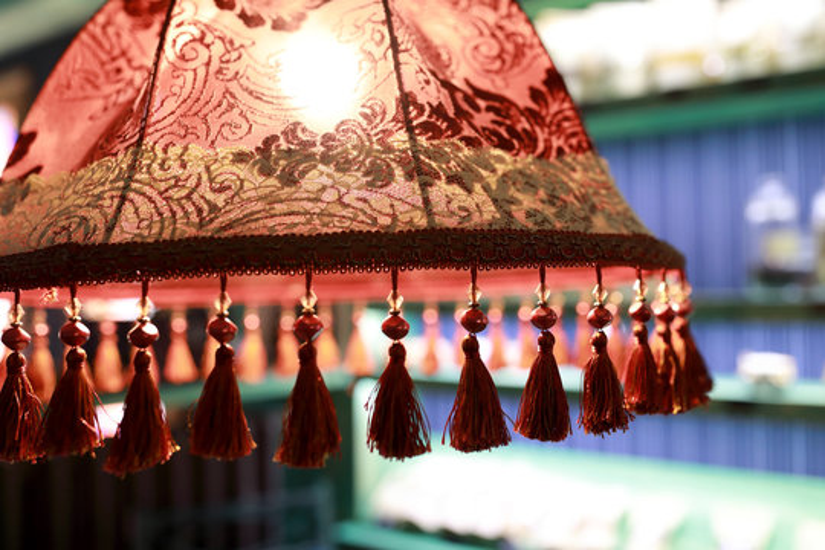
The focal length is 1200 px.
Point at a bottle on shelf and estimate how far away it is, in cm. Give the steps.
Position in the image: (773, 234)
Endpoints: (769, 174), (778, 284)
Size in pixels = √((778 − 769)² + (284 − 174)²) = 110 px
Real size ≈ 22.0 cm
Distance from the camera = focal length × real size ÷ size in pixels = 1200 × 22.0 ÷ 110 = 240.0 cm
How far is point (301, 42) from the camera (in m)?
1.039
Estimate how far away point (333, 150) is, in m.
0.971
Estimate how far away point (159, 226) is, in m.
0.941
